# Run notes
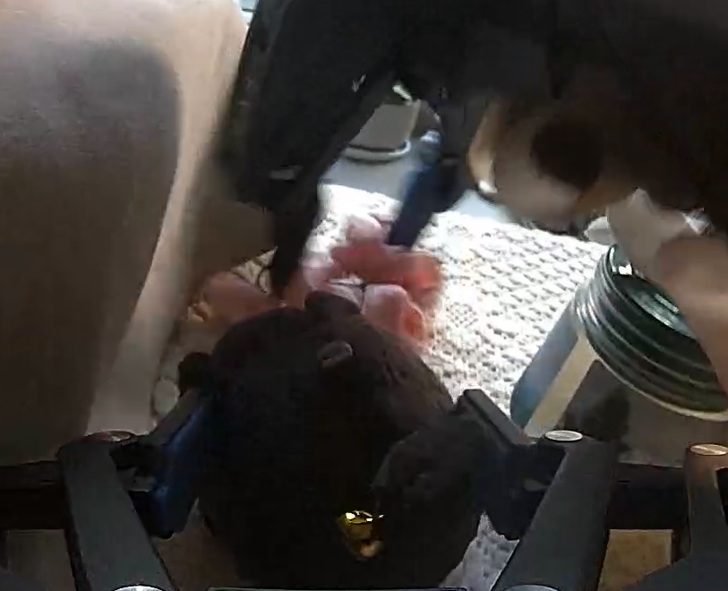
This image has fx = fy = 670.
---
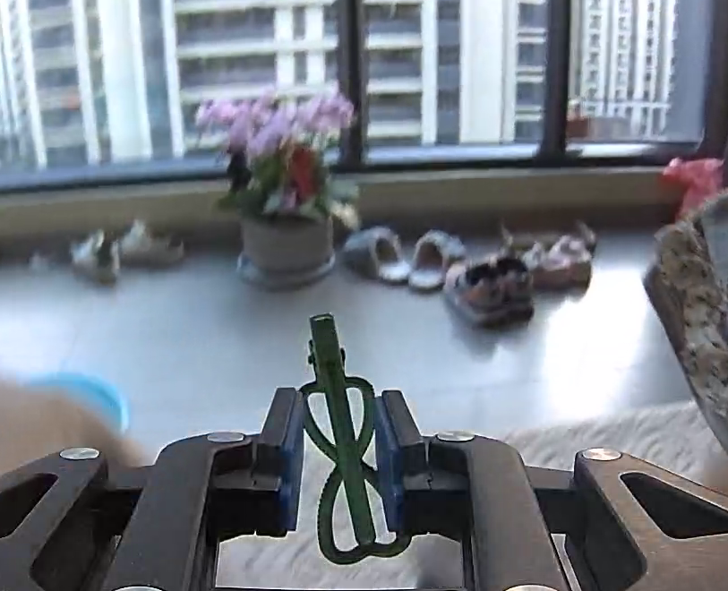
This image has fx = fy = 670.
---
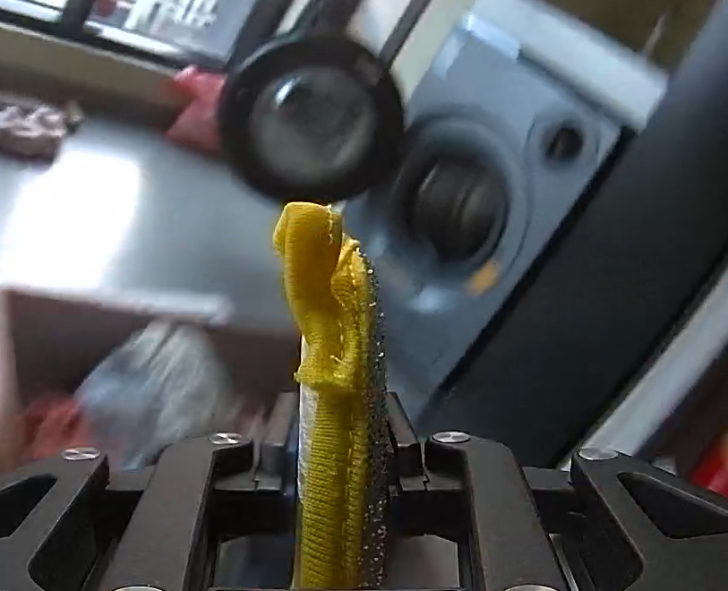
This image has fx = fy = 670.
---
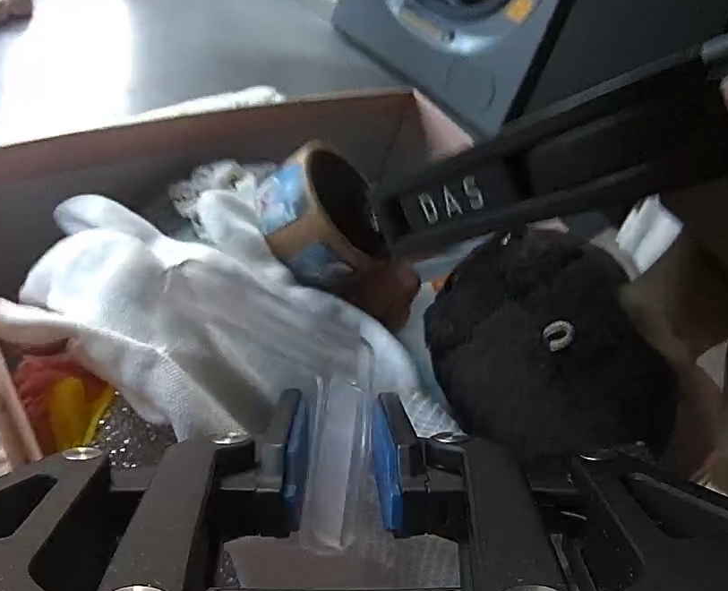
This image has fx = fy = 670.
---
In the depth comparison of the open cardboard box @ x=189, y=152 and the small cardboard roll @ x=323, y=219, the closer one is the small cardboard roll.
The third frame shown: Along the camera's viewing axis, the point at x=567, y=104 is 1440 mm out.
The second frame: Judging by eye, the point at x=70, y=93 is 2000 mm from the camera.
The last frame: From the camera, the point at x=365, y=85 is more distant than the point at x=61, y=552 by 1466 mm.
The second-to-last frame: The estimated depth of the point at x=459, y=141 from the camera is 1644 mm.
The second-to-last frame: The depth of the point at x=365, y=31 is 2010 mm.
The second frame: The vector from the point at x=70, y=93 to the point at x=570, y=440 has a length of 2068 mm.
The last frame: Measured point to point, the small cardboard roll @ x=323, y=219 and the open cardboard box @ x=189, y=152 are 68 mm apart.
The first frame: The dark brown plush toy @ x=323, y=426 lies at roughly 125 mm from the camera.
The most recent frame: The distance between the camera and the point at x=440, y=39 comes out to 1470 mm.
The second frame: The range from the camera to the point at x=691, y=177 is 2054 mm.
